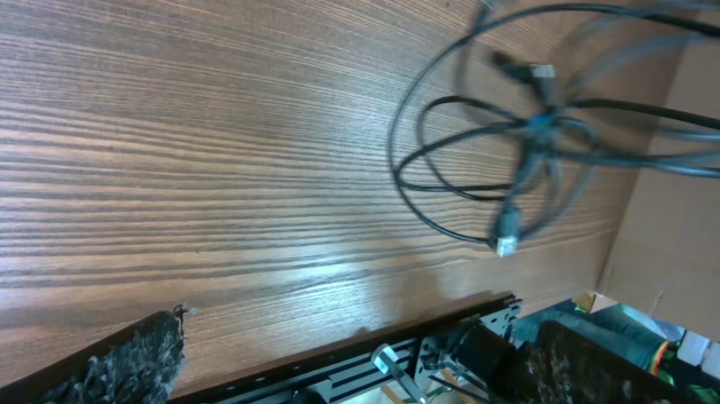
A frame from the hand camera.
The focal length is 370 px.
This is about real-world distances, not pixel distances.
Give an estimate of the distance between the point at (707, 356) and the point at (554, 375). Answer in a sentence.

Going straight from the point at (707, 356) to the point at (554, 375) covers 144.3 centimetres.

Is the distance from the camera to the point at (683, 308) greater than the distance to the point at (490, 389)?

Yes

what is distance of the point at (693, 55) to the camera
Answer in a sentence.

The distance from the camera to the point at (693, 55) is 71.3 centimetres.

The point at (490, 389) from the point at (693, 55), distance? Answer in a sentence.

From the point at (490, 389) to the point at (693, 55) it is 76.0 centimetres.

